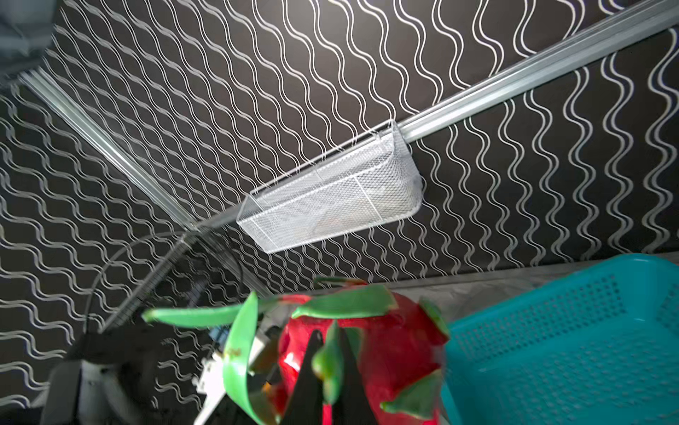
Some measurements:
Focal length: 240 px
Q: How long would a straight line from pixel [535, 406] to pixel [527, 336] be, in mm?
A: Roughly 98 mm in a straight line.
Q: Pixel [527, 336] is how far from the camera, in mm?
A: The depth is 431 mm.
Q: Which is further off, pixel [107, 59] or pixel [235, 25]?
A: The farther one is pixel [107, 59].
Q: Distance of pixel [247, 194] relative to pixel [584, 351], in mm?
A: Straight line: 759 mm.
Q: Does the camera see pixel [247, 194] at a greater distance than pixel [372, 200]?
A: Yep
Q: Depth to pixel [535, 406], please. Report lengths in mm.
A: Its depth is about 379 mm.
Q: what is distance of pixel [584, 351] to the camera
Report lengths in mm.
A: About 393 mm.
